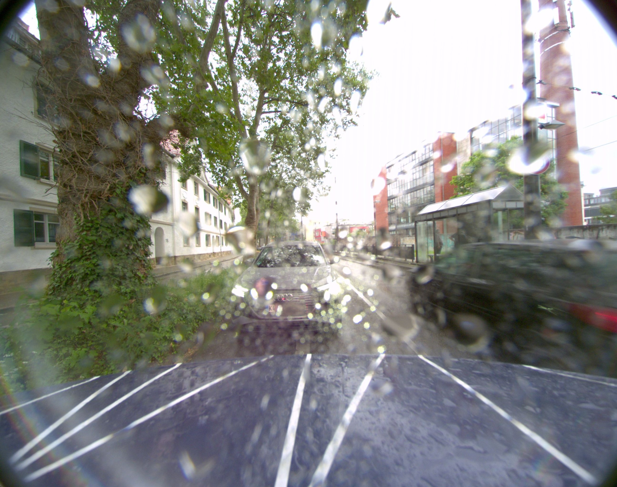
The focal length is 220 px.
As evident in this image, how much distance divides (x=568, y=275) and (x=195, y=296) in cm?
705

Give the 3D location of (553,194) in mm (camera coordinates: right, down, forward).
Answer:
(24783, -5232, 22068)

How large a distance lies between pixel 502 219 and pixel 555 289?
511cm

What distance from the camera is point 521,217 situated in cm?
2337

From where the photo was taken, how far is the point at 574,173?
28006mm

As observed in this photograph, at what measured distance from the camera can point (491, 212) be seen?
760cm

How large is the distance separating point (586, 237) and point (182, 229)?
2926 centimetres

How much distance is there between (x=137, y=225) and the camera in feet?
11.3

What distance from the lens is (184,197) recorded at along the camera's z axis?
22.1m

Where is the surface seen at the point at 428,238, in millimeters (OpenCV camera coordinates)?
(6441, -427, 11774)

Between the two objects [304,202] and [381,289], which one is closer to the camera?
[381,289]

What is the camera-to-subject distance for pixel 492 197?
26.4 ft

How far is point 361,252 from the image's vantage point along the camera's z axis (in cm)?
2062

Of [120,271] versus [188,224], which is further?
[188,224]

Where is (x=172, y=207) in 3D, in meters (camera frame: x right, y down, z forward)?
(-12.66, -3.51, 19.93)

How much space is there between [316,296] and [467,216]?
8.62m

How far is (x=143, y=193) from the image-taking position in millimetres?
3527

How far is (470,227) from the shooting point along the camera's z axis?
8.41 meters

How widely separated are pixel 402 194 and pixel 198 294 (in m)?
42.8

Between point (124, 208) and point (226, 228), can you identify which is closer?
point (124, 208)

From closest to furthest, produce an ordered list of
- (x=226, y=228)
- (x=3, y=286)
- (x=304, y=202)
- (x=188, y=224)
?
(x=3, y=286) < (x=304, y=202) < (x=188, y=224) < (x=226, y=228)

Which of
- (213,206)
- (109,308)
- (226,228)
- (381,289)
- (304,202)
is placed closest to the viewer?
(109,308)

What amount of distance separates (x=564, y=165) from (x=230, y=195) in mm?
41627
